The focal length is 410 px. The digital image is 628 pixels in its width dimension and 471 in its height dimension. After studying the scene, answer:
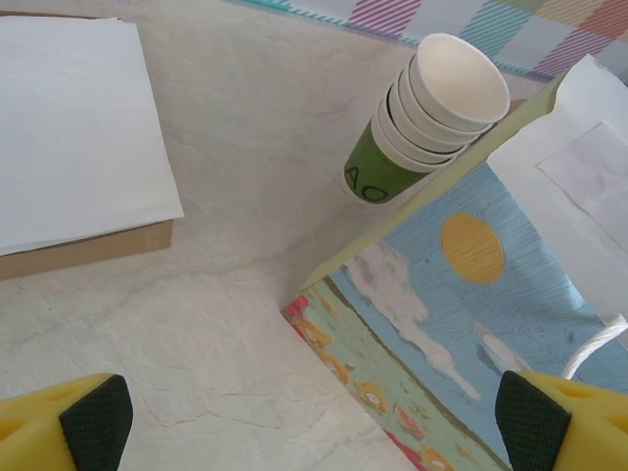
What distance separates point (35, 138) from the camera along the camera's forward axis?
0.30 metres

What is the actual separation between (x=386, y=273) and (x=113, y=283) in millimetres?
236

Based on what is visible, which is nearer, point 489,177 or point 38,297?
point 489,177

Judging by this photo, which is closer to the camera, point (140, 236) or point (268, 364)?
point (140, 236)

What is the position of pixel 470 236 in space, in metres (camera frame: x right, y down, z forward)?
(0.062, 0.000, 0.161)

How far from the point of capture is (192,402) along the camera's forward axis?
1.053ft

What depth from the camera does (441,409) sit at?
0.839 feet

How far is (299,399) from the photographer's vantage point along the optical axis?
351 millimetres

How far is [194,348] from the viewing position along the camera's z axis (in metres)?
0.34

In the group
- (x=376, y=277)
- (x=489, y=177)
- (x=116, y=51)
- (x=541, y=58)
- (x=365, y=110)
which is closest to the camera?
(x=489, y=177)

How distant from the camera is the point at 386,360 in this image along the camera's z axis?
27.4 centimetres

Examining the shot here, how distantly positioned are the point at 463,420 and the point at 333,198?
0.26 m

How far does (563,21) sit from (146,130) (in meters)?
0.64

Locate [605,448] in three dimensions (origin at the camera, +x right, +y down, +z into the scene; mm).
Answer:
(44, 32, 61)

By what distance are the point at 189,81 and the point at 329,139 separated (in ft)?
0.54

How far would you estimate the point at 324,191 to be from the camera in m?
0.44

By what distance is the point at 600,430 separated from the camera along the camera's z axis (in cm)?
6.3

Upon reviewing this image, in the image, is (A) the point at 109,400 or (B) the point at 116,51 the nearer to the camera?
(A) the point at 109,400

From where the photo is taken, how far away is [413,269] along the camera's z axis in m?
0.20

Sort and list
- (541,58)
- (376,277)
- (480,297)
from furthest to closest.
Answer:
(541,58)
(376,277)
(480,297)

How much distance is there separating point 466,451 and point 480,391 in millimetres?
89

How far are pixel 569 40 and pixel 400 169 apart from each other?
50.3cm

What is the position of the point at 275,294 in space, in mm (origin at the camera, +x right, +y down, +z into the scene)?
(-36, 55, 380)
